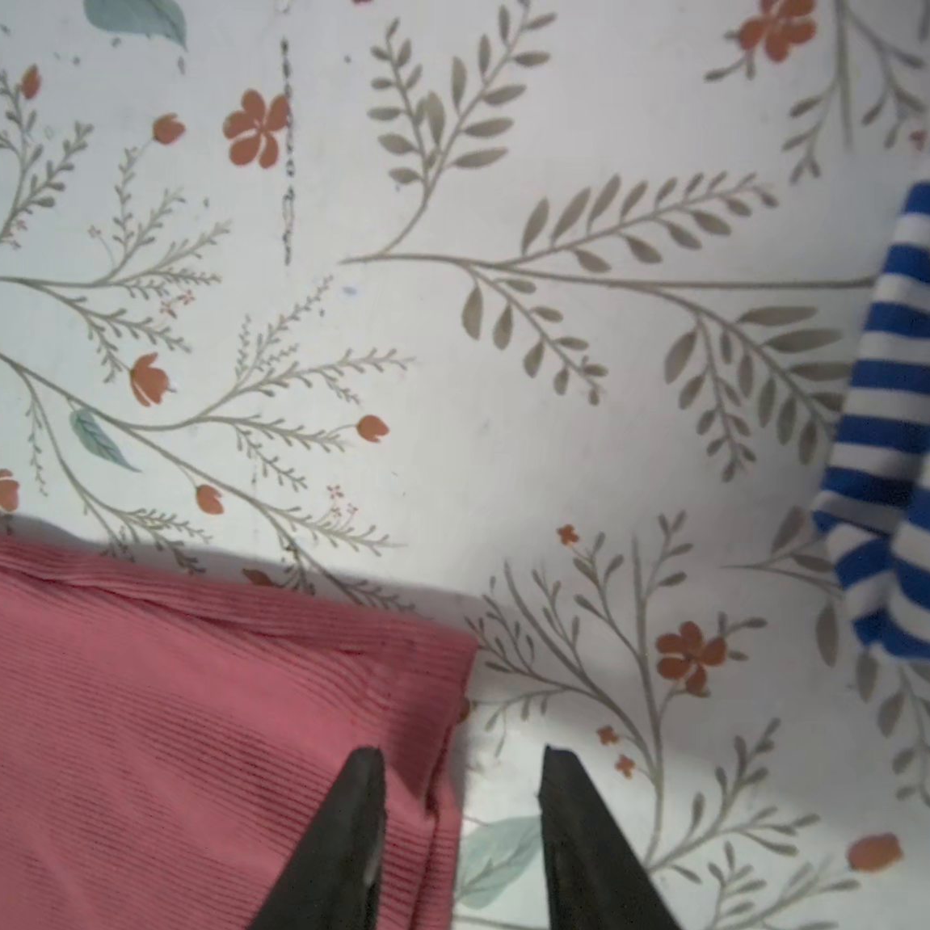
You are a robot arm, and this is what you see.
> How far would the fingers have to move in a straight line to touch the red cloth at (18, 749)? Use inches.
About 5.1 inches.
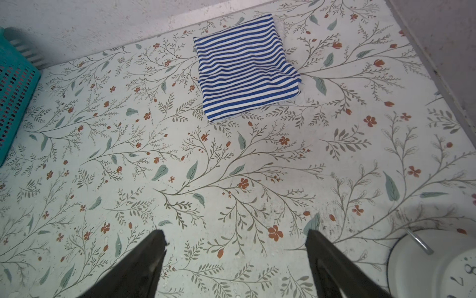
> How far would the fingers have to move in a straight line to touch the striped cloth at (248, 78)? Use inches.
About 10.3 inches.
